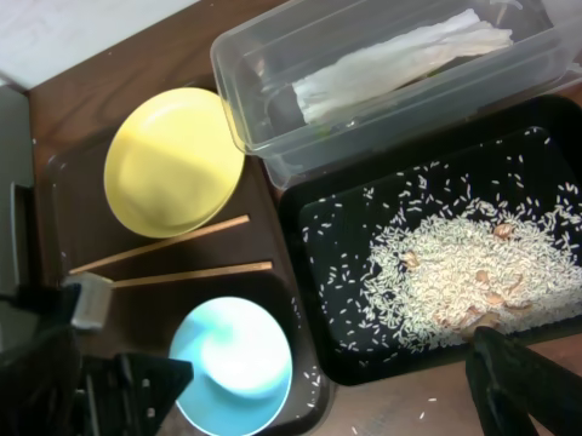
For alignment with the light blue bowl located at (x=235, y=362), how should the TCP move sideways and vertically in the tool frame? Report lengths in cm.
Answer: The in-plane displacement between the gripper axis and the light blue bowl amounts to 3.3cm left and 22.2cm down.
lateral/vertical alignment correction for the paper wrapper
Report lengths in cm.
Answer: To point right at the paper wrapper, I need to shift 13.7cm right and 4.4cm up.
Determine the axial distance between the fingertips and the yellow plate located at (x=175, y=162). Report lengths in cm.
Answer: The forward offset of the yellow plate from the gripper's fingertips along the approach axis is 38.9cm.
Is the yellow plate on the gripper's right or left side?
Answer: Measured against the claw, the yellow plate lies left.
In gripper-forward terms, how far away is the paper wrapper from the tips? Report lengths in cm.
Answer: Only counting the approach direction, the paper wrapper is forward of the fingertip plane by 35.2cm.
